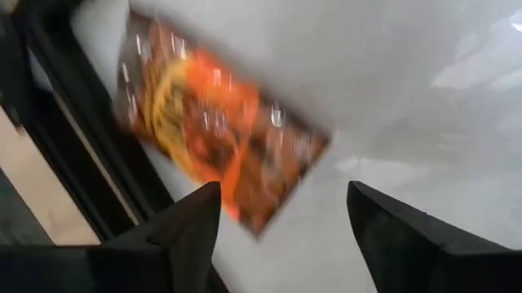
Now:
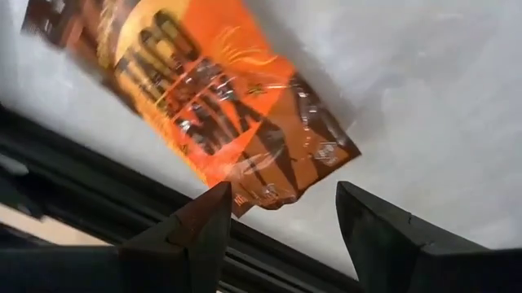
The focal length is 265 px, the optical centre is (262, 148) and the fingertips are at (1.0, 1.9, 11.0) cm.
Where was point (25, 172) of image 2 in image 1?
[46, 87]
